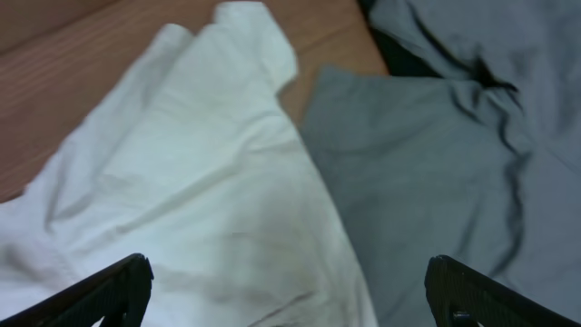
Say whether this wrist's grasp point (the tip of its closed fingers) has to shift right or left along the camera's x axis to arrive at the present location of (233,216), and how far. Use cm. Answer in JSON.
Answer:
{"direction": "left", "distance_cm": 6.2}

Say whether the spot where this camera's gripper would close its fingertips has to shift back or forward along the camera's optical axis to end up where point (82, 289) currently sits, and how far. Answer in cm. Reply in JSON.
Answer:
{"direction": "back", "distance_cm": 2.7}

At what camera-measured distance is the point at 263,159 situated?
0.35m

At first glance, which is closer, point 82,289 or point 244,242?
point 82,289

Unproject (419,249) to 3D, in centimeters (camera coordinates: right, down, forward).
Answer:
(15.1, 10.0, 33.5)

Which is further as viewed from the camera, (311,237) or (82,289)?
(311,237)

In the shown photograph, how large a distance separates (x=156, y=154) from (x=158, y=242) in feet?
0.33

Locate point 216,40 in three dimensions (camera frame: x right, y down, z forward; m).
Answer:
(-0.087, -0.148, 0.358)

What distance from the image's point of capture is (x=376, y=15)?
1.201 ft

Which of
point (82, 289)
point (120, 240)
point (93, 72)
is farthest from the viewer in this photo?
point (93, 72)

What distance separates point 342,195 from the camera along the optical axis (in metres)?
0.35

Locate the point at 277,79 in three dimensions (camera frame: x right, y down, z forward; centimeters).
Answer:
(-1.3, -10.4, 37.1)

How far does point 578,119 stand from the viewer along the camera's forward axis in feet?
1.14

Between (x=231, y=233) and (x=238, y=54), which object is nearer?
(x=231, y=233)

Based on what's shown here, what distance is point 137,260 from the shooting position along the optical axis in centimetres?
8.8

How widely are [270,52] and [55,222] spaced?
31.6 cm

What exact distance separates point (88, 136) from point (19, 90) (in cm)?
9.8

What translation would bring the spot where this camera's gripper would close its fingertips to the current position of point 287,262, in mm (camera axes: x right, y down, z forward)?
(0, 79, 239)

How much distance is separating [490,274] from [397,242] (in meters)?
0.11

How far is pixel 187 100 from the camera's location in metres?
0.35

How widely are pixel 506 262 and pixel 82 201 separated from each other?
479mm

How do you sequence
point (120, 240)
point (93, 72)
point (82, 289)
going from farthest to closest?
point (93, 72) → point (120, 240) → point (82, 289)

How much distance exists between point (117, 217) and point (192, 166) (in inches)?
3.90

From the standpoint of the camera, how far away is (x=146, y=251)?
324 mm

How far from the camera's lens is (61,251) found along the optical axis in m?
0.32

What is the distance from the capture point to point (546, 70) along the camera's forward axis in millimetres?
353

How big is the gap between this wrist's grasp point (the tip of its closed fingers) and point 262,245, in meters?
0.25
